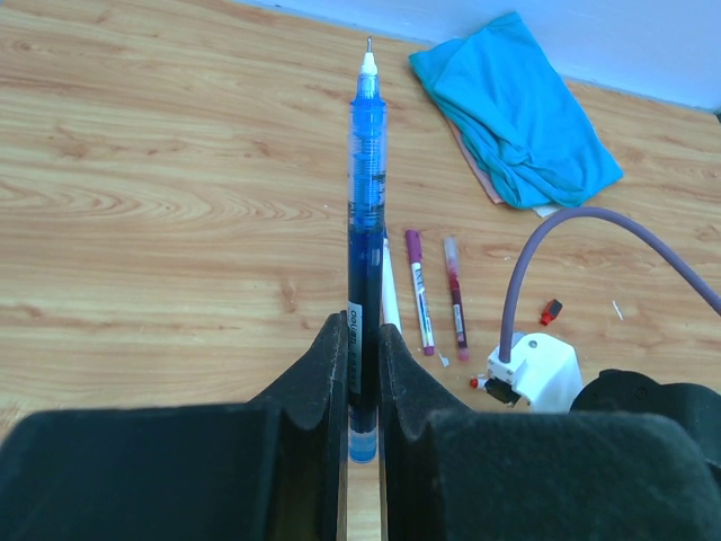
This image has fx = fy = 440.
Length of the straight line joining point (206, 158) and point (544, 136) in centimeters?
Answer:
44.5
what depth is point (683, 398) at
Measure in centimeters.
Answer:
20.0
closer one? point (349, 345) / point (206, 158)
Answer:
point (349, 345)
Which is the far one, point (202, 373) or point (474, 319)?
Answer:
point (474, 319)
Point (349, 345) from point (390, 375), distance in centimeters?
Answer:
2.8
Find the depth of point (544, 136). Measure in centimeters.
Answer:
60.7
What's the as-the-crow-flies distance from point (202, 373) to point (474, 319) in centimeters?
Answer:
27.9
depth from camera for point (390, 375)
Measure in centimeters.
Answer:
9.5
